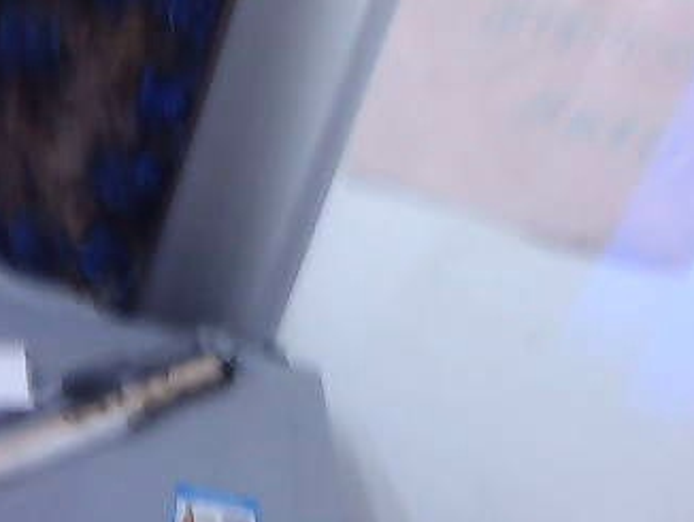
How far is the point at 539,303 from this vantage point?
2.541 ft

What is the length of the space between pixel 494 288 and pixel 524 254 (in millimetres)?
37

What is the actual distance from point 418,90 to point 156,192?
0.24 m

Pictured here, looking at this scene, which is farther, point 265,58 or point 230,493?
point 265,58

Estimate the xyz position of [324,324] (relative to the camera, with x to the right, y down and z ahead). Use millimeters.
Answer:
(-18, 51, 779)

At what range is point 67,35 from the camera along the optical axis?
775 mm

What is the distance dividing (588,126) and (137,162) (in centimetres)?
36.0

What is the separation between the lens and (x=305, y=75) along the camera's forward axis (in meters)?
0.88

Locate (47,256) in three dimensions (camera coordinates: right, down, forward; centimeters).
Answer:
(-24.2, -0.4, 79.5)

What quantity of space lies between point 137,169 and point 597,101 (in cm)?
36.8

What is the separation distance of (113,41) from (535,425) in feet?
1.54

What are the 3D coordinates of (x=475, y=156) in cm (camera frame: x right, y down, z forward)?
(9.7, -7.8, 72.2)

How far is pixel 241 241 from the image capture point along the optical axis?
94.4 centimetres

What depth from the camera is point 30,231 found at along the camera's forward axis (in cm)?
79.0

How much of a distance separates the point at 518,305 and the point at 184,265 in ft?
1.14

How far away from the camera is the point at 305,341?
0.79m

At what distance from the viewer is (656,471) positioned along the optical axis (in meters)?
0.84

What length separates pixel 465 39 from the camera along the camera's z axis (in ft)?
2.25

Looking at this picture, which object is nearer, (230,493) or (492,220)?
(230,493)

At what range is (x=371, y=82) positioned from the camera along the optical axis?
2.288 ft

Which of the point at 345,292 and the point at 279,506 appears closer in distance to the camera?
the point at 279,506
